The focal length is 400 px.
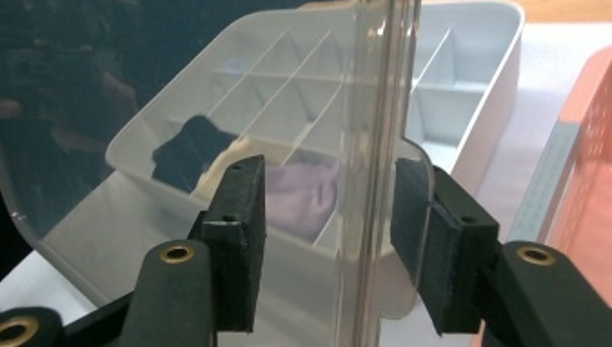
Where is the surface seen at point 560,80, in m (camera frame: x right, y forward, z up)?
(0.209, 0.325, 0.076)

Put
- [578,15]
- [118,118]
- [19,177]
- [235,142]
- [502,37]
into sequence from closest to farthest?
[235,142]
[118,118]
[19,177]
[502,37]
[578,15]

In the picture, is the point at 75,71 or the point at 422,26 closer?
the point at 75,71

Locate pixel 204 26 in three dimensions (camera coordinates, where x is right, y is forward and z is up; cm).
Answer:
(-3.5, 13.4, 5.1)

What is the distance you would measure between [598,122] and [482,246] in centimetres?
20.6

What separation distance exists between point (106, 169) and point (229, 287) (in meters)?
0.152

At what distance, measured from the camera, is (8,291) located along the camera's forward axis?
403 millimetres

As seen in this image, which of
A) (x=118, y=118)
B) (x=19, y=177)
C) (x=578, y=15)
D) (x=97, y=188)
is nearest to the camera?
(x=118, y=118)

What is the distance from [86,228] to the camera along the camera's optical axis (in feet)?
0.730

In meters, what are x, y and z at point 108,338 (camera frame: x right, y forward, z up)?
(-0.033, 0.065, -0.027)

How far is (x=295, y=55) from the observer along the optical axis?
11.5 cm

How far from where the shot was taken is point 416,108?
305mm

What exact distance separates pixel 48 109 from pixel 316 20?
177mm

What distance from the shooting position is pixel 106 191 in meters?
0.203

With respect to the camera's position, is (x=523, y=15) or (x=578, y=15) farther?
(x=578, y=15)

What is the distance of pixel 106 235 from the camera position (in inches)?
8.50

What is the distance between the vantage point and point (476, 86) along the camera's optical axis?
34.3 centimetres

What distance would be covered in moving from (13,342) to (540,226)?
0.179m

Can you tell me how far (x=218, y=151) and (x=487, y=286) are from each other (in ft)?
0.368

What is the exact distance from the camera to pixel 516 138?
0.301 meters

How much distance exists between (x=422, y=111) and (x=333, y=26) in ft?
0.733

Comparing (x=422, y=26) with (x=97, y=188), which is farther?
(x=422, y=26)

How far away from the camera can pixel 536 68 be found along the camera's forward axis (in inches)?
13.48
